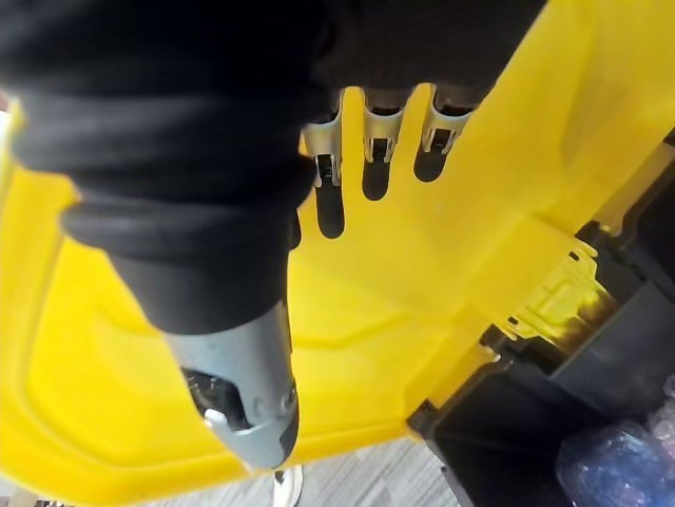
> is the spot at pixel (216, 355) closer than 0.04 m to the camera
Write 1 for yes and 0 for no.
0
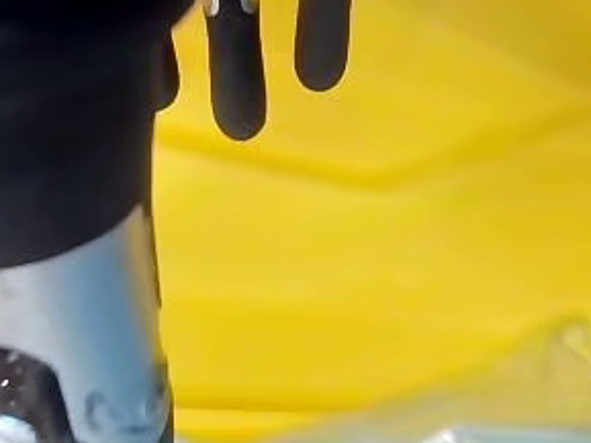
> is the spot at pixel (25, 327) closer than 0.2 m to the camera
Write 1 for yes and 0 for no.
1
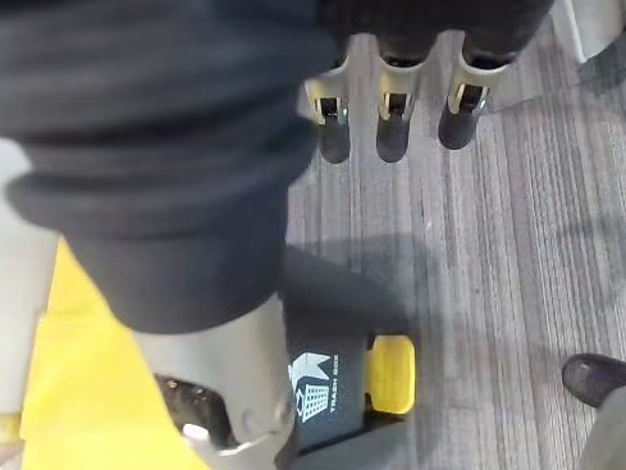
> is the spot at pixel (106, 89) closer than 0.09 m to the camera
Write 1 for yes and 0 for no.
1
